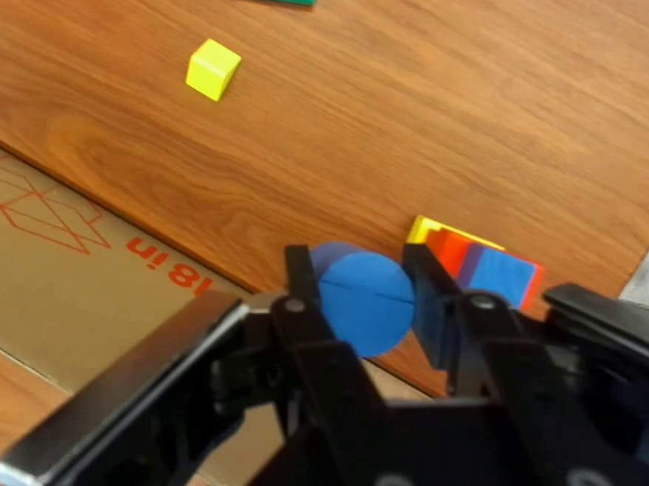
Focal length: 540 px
Suppose a camera move to centre the yellow block near (214, 60) is too large. Which side of centre will the yellow block near (214, 60) end up on, right or left?
(A) left
(B) right
(B)
If a spotlight crossed the photo starting at the left edge, would it light the yellow block near (214, 60) before or after lighting the centre?
(A) before
(B) after
(A)
